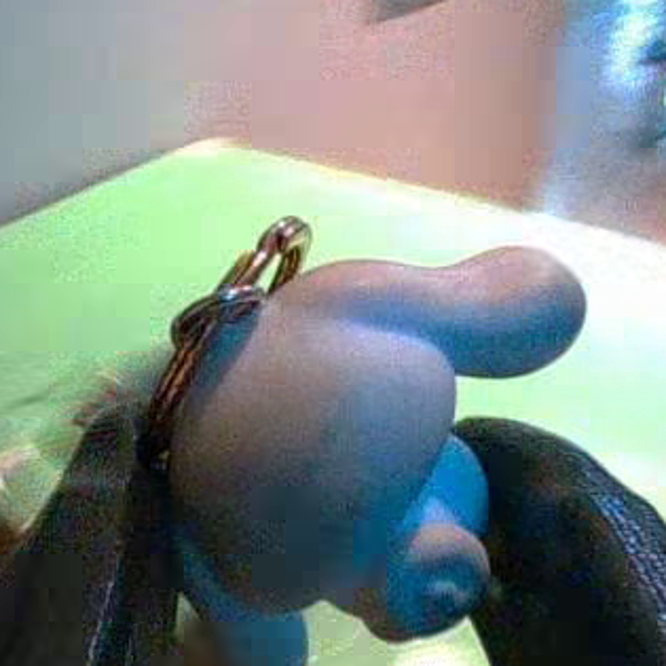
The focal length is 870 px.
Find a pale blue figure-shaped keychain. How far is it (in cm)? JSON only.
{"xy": [301, 417], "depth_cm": 7.8}
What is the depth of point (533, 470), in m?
0.081
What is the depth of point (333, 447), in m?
0.077
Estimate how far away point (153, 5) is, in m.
0.792
